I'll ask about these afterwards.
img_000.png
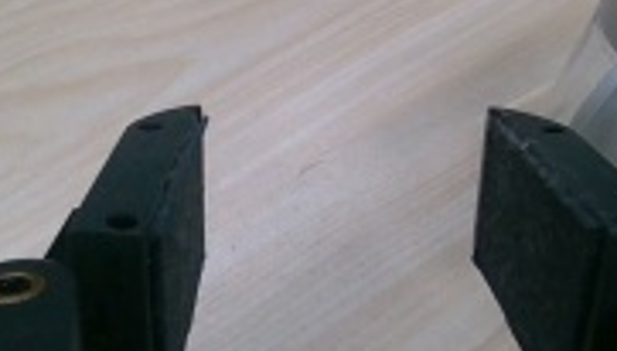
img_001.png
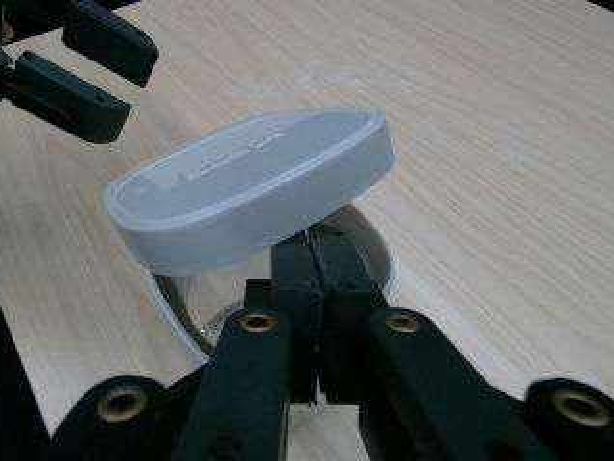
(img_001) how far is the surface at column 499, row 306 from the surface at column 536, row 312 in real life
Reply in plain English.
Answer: It's about 2.0 cm.
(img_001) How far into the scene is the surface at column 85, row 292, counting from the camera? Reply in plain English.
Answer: The depth is 23.2 cm.
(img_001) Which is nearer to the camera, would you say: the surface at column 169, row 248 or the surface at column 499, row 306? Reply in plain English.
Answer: The surface at column 169, row 248, it seems.
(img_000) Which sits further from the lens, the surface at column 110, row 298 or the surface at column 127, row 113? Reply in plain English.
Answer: I'd go with the surface at column 127, row 113.
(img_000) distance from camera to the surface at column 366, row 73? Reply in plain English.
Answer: Approximately 25.7 cm.
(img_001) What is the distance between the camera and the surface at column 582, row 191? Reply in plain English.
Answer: Around 30.4 cm.
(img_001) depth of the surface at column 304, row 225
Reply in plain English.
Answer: It's roughly 9.7 cm from the lens.
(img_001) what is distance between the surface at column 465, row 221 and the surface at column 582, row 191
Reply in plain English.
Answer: Roughly 9.2 cm in a straight line.
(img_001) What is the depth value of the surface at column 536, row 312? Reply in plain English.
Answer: About 24.8 cm from the camera.
